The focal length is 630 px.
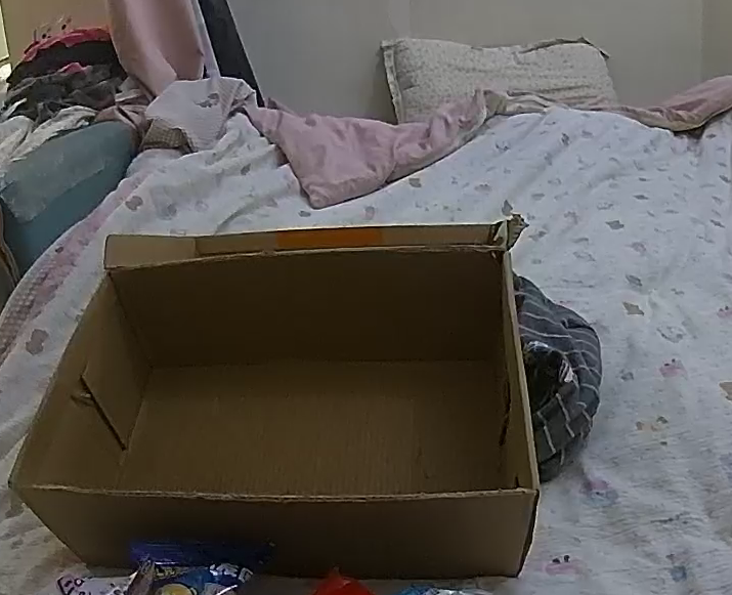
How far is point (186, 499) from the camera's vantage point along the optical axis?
0.920ft

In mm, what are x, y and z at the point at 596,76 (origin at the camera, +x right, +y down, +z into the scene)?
(608, -635, 1590)

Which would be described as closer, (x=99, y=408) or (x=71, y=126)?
(x=99, y=408)

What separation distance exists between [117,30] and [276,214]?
0.57 meters

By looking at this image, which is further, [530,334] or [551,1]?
[551,1]

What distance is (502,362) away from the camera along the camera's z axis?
40.3 cm

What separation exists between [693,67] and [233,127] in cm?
143.7

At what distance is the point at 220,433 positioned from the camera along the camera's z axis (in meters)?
0.43

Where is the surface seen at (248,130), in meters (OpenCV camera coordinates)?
(-0.208, -0.300, 1.082)

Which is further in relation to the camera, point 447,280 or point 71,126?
point 71,126

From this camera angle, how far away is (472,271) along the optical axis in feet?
1.33

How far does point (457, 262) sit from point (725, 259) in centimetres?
40.5

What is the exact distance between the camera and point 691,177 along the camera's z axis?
3.119 ft

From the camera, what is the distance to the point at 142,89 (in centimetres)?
109.4

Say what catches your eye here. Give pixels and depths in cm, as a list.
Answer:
- dark striped cloth [558, 378]: 39.4 cm
- open cardboard box [277, 534]: 29.6 cm

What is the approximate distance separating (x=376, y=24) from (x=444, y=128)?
806 mm

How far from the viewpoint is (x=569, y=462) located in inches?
15.65

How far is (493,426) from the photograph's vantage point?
40.9 cm
